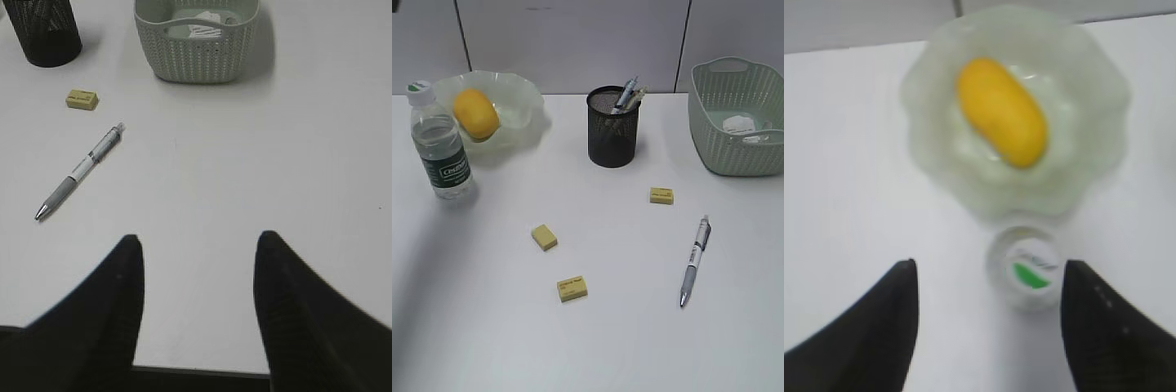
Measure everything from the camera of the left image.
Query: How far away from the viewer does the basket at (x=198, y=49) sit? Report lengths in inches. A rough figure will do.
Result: About 18 in from the camera.
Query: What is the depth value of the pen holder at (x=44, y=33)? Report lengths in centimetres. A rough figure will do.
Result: The depth is 51 cm.
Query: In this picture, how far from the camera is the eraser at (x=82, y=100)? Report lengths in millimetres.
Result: Depth: 488 mm.
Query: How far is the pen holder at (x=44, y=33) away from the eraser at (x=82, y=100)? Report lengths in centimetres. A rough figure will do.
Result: Just about 11 cm.
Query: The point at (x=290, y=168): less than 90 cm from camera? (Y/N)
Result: Y
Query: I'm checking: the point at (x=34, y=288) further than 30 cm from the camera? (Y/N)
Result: Y
